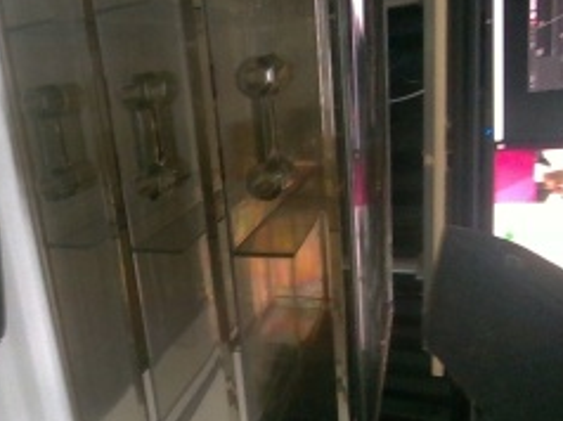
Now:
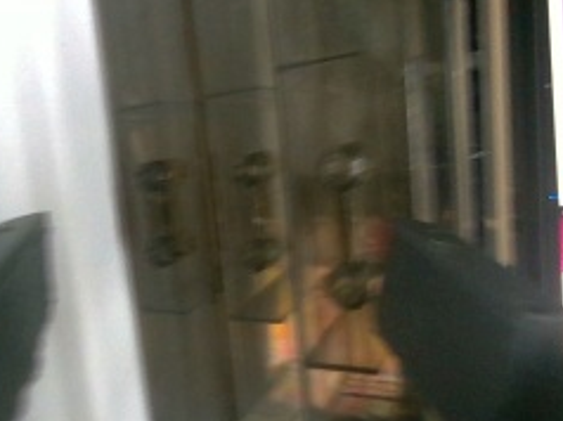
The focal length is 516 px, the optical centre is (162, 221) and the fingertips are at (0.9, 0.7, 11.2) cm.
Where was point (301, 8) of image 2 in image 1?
out of view
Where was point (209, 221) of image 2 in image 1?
[108, 150]
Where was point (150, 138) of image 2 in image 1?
[38, 60]
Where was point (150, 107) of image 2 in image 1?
[36, 27]
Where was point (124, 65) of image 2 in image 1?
out of view
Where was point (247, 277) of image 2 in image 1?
[145, 207]
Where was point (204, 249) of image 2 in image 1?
[105, 180]
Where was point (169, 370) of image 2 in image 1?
[77, 307]
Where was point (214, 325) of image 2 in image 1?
[118, 259]
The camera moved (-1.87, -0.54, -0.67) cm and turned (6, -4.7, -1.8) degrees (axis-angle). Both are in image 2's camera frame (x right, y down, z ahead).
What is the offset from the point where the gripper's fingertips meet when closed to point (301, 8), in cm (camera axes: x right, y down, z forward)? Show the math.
Match in image 1: out of view, so can't triangulate
Estimated depth ≈ 14.0 cm
Right of the camera = (x - centre x) * depth / focal length = (301 - 162) * 14.0 / 516 = 3.8 cm
Down from the camera = (y - centre y) * depth / focal length = (8 - 221) * 14.0 / 516 = -5.8 cm
From the fingertips = (right, down, depth) - fingertips = (3.8, -5.8, 14.0) - (0.9, 0.7, 11.2) = (2.9, -6.5, 2.8) cm
Between the fingers? no
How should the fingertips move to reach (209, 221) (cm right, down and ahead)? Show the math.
Match in image 1: (108, 150)
Lens distortion: small
Corrected for the turn = (108, 150) rotated by (-6, 4.7, 1.8) degrees = (152, 204)
Disparity in x = 152 - 209 = -57 px
Pixels from centre = 152 - 162 = -10 px
Depth = (focal length * move right - pixels from centre * move ahead) / disparity = (516 * (-1.87) - (-10) * (-0.67)) / (-57) = (-964.92 - 6.7) / (-57) = -971.62 / (-57) = 17.0 cm
Right of the camera = (x - centre x) * depth / focal length = (209 - 162) * 17.0 / 516 = 1.5 cm
Down from the camera = (y - centre y) * depth / focal length = (221 - 221) * 17.0 / 516 = 0.0 cm
From the fingertips = (right, down, depth) - fingertips = (1.5, 0.0, 17.0) - (0.9, 0.7, 11.2) = (0.6, -0.7, 5.8) cm
Between the fingers? no
